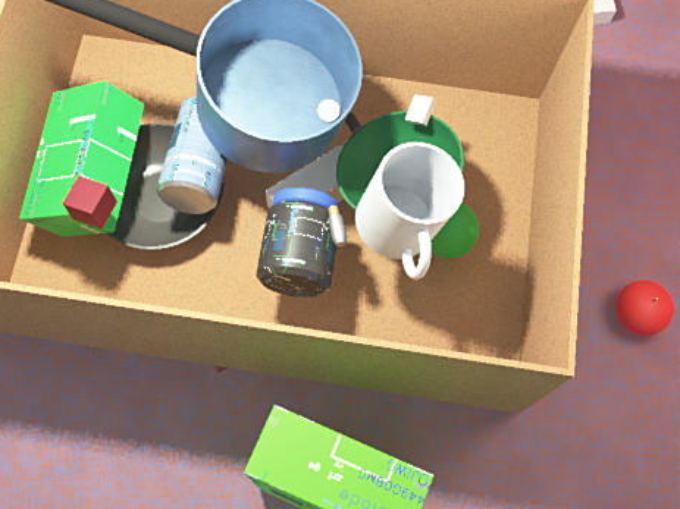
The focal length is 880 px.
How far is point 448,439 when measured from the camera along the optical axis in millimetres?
969

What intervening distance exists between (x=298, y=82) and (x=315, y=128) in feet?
0.189

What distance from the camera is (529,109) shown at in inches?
43.14

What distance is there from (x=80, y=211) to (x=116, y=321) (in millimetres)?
121

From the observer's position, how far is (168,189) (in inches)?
36.74

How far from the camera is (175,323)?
0.812m

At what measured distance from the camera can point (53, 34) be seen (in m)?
1.017

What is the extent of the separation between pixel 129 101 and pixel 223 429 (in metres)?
0.377

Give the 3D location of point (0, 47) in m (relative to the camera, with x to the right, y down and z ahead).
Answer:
(-0.347, -0.212, 0.886)

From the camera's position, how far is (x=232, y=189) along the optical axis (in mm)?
1052

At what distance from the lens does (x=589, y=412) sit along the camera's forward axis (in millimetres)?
981

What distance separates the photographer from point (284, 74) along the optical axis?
982 millimetres

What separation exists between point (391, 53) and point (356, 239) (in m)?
0.230

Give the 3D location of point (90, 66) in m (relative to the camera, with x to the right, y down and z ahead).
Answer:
(-0.317, -0.238, 1.101)

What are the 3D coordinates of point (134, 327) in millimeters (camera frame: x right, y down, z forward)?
(-201, 72, 859)

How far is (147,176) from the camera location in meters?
1.050
